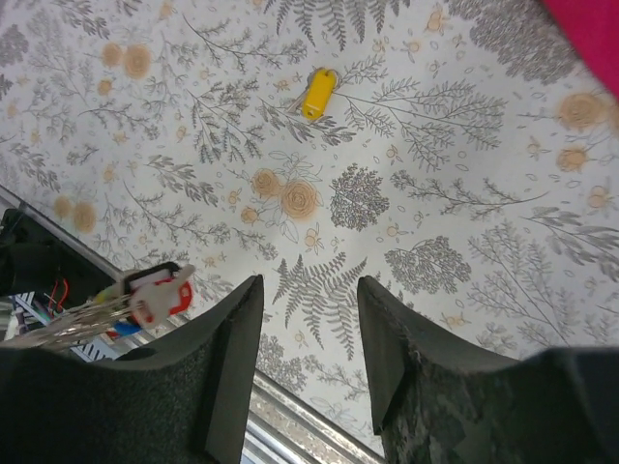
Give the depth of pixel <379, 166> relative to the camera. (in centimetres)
35.4 centimetres
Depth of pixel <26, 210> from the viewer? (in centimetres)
50.8 centimetres
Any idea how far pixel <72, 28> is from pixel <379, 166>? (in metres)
0.430 metres
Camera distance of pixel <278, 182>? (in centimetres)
38.8 centimetres
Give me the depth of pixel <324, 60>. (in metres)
0.367 metres
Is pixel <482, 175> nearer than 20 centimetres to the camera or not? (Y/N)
N
